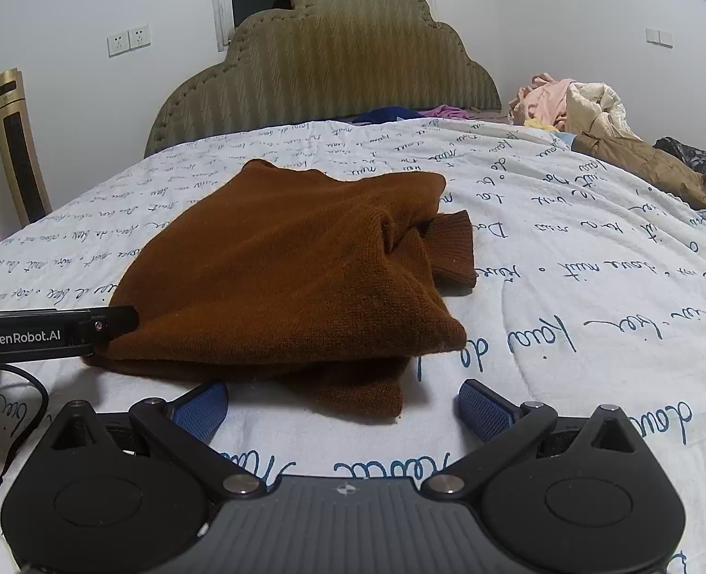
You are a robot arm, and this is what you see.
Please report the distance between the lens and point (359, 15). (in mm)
1276mm or so.
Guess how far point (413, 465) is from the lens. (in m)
Close to 0.114m.
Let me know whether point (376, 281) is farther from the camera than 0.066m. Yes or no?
Yes
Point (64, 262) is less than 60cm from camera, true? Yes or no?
Yes
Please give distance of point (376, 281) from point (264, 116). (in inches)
approx 55.4in
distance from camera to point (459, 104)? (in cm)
182.9cm, roughly.
